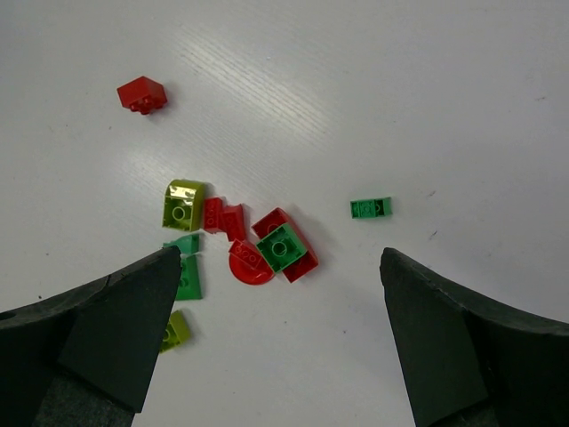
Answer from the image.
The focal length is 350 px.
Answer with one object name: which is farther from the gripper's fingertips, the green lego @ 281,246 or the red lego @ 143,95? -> the red lego
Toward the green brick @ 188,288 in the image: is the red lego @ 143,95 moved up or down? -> down
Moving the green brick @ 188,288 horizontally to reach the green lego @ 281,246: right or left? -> right
